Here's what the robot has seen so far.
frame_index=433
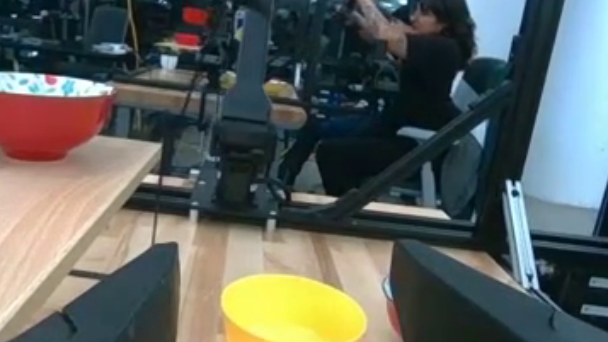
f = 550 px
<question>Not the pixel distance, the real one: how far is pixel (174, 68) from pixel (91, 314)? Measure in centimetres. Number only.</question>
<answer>263.4</answer>
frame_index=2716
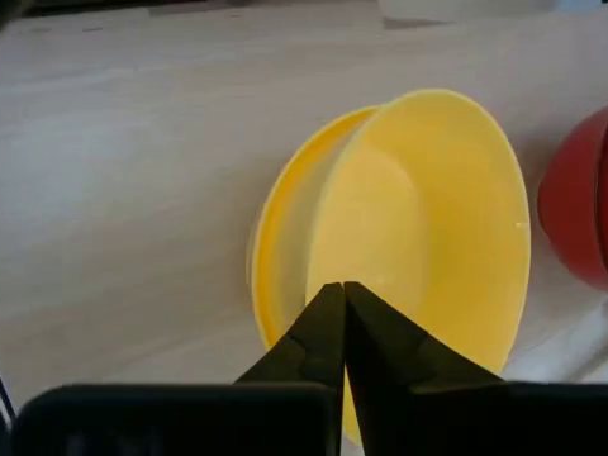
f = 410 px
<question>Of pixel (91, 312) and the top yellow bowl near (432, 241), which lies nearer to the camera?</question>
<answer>pixel (91, 312)</answer>
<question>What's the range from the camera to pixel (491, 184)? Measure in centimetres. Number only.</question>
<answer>16.7</answer>
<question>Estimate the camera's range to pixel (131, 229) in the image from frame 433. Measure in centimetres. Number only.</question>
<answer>69.0</answer>
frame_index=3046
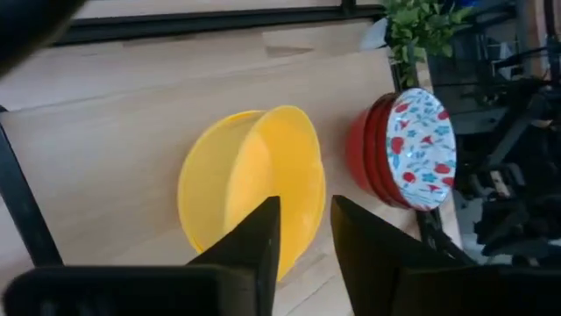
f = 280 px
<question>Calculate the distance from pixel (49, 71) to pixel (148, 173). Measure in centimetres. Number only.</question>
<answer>19.5</answer>
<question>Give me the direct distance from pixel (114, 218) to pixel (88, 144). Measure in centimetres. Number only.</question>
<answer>5.2</answer>
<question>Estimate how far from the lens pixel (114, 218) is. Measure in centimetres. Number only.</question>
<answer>19.2</answer>
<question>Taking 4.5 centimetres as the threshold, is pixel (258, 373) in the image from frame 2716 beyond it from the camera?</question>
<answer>Yes.</answer>
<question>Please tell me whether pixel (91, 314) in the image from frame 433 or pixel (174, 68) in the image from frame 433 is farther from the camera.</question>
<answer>pixel (174, 68) in the image from frame 433</answer>
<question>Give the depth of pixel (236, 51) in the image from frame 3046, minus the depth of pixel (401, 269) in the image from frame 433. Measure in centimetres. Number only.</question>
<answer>30.6</answer>
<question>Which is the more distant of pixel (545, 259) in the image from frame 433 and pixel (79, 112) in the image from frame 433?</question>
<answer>pixel (545, 259) in the image from frame 433</answer>
